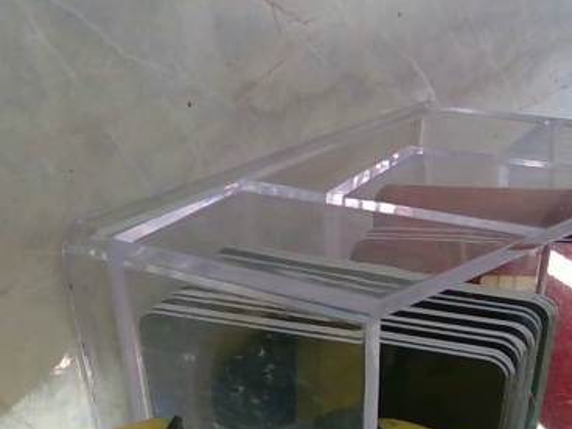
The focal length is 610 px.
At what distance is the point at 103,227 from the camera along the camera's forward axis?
0.311 ft

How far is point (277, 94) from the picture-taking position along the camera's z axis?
114 millimetres

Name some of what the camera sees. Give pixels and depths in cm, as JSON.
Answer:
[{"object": "case", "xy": [289, 221], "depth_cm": 10.6}]

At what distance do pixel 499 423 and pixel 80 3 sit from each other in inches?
3.19

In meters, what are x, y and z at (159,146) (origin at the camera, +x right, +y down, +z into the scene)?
(-0.021, -0.011, 0.099)

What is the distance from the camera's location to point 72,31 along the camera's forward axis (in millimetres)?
84

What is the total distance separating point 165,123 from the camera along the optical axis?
0.10 m

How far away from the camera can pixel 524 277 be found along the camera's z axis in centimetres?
10.3

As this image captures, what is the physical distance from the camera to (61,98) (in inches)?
3.37

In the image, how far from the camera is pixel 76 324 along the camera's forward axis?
0.10m

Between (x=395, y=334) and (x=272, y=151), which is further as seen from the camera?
(x=272, y=151)

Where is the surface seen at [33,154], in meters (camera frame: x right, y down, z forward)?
(-0.036, -0.008, 0.085)

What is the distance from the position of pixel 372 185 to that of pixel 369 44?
0.102 ft

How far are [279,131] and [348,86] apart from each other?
21 millimetres

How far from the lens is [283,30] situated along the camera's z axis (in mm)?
111

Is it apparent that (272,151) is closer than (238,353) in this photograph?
No

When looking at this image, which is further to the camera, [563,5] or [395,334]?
[563,5]

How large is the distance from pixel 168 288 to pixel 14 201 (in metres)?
0.03
